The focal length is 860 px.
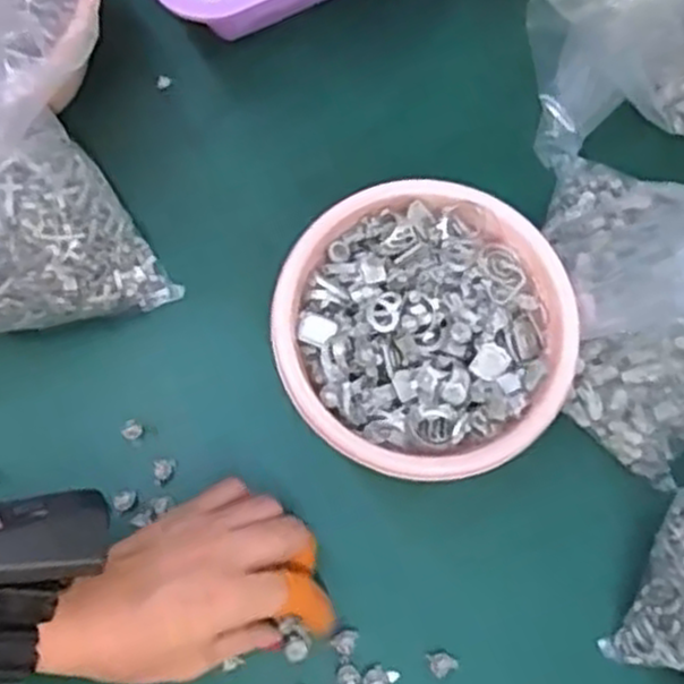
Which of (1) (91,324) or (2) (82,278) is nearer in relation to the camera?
(2) (82,278)

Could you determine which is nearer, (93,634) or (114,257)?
(93,634)

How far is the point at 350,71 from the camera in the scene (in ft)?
1.807

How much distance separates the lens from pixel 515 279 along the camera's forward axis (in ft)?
1.484

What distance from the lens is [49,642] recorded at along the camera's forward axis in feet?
1.283

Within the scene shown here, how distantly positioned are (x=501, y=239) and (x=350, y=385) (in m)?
0.112

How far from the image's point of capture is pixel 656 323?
480 millimetres

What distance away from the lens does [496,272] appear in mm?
453

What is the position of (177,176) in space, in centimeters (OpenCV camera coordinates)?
(-10.6, -10.7, 54.3)

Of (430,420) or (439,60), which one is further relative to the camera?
(439,60)

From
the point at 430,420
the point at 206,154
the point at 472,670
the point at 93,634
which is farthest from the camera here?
the point at 206,154

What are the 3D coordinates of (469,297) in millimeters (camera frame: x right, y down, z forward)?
(66, -24, 451)

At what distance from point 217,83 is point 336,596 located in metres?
0.328

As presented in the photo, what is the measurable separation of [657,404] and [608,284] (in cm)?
7.0

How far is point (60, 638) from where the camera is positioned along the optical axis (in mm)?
393

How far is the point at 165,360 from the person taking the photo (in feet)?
1.739

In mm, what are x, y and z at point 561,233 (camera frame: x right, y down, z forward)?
(126, -63, 496)

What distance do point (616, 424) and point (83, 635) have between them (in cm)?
29.2

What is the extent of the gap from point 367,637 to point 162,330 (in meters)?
0.215

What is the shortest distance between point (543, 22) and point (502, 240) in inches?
5.75

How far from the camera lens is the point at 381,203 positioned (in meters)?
0.447

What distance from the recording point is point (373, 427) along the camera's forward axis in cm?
44.0

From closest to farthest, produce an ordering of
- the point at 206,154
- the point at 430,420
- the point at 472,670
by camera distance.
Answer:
the point at 430,420 < the point at 472,670 < the point at 206,154
